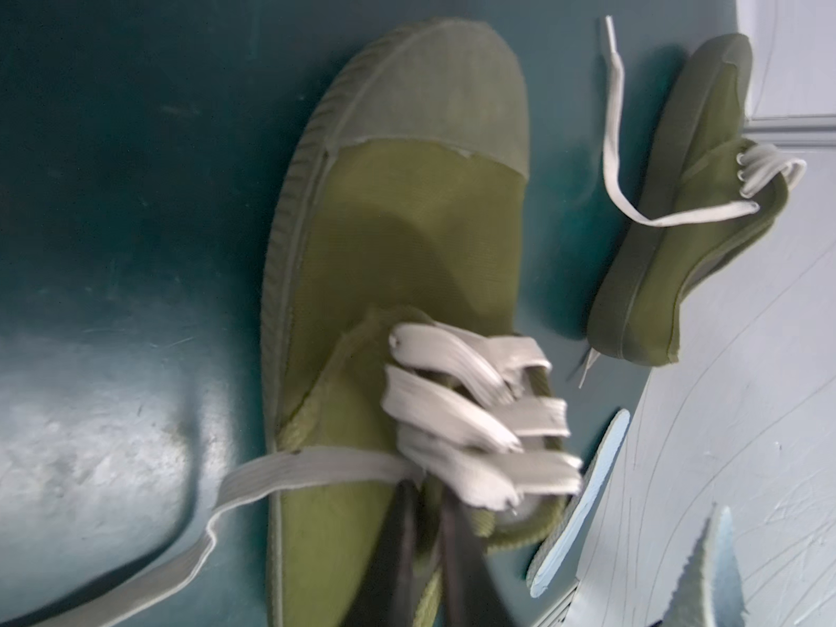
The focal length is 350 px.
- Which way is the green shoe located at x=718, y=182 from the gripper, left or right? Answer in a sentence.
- To bring the tool in line with the green shoe located at x=718, y=182, nudge it right.
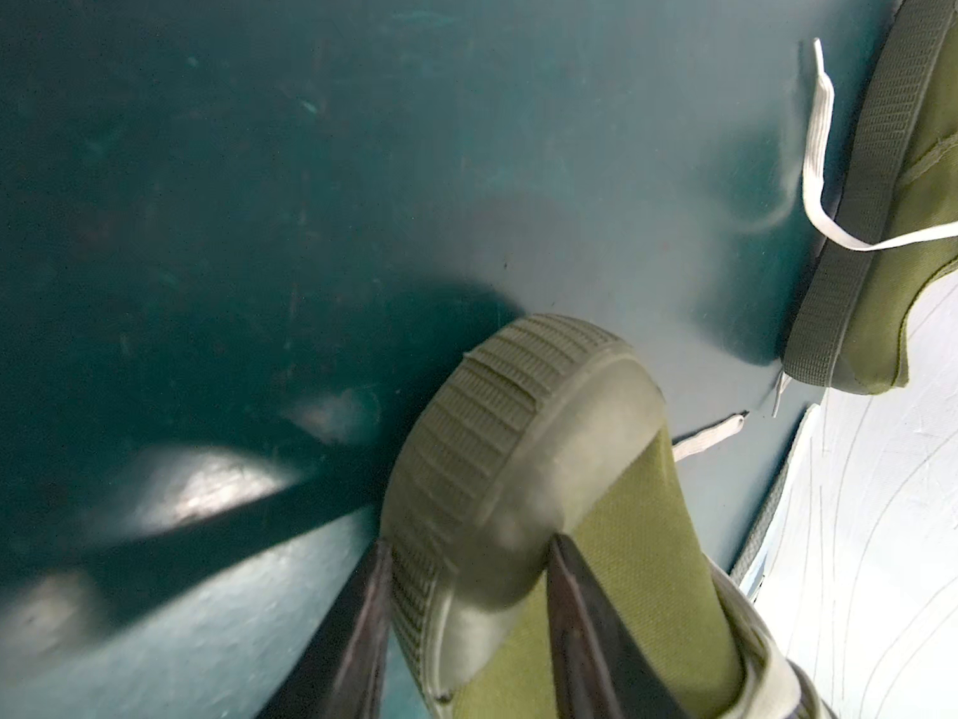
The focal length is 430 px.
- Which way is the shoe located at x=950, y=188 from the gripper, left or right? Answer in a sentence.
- To bring the tool in line with the shoe located at x=950, y=188, nudge it right.
